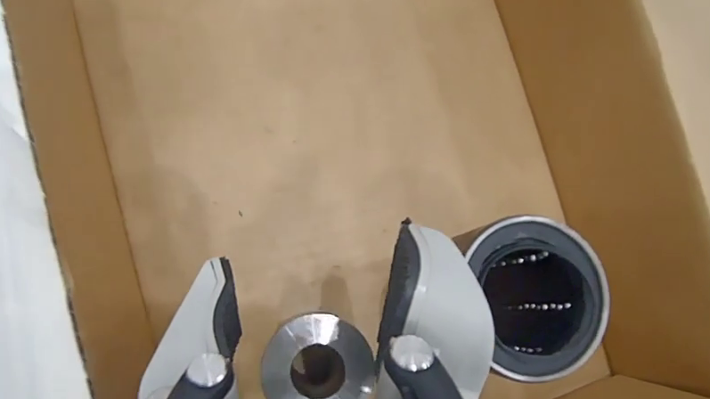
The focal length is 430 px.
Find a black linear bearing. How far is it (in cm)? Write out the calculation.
Pixel: (540, 305)
Opposite edges: (523, 217), (562, 376)
Size in pixels = sqrt((562 - 523)**2 + (376 - 217)**2) = 164 px
Real size ~ 5.1 cm
Distance from the camera = focal length * real size / size in pixels = 430 * 5.1 / 164 = 13.4 cm
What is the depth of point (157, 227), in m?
0.188
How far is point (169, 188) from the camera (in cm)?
19.1
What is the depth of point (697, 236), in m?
0.150
